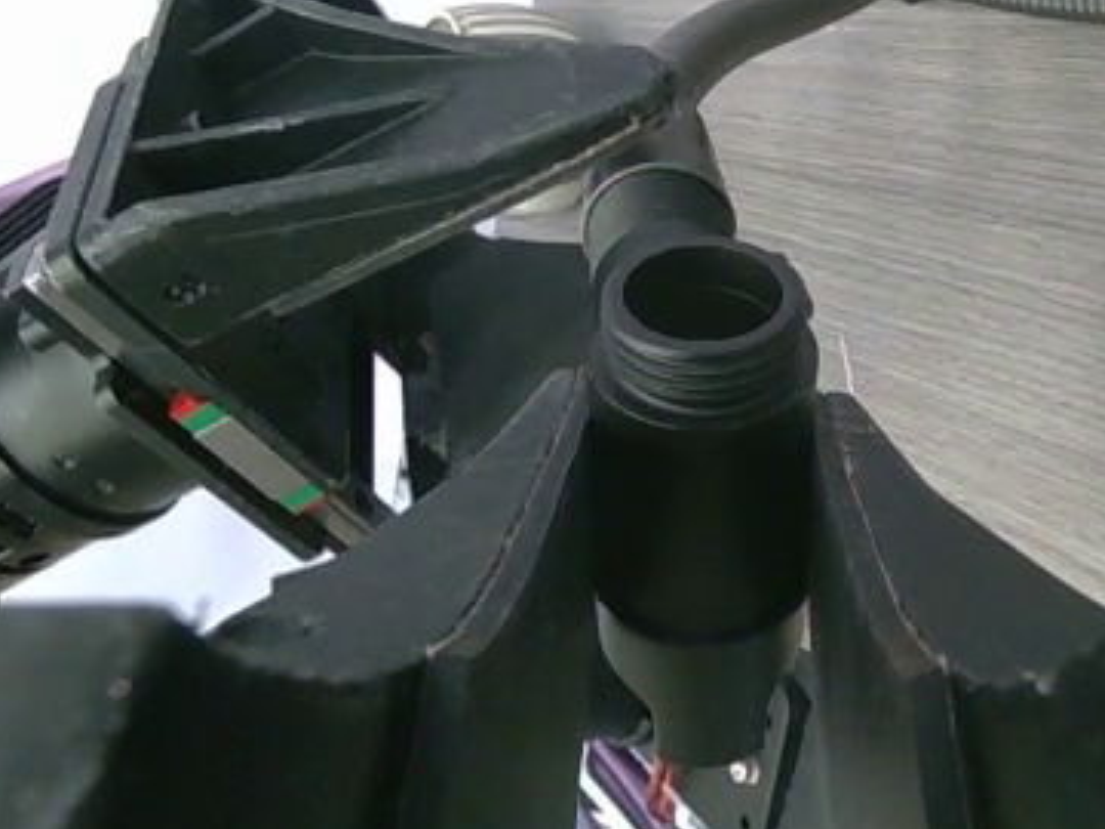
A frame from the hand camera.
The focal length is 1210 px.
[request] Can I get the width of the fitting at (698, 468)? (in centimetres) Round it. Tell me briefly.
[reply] Roughly 2 cm.
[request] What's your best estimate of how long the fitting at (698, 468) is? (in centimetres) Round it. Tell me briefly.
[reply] I'd say 6 cm.
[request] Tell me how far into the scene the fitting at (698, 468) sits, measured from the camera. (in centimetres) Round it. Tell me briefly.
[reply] The fitting at (698, 468) sits about 12 cm away.
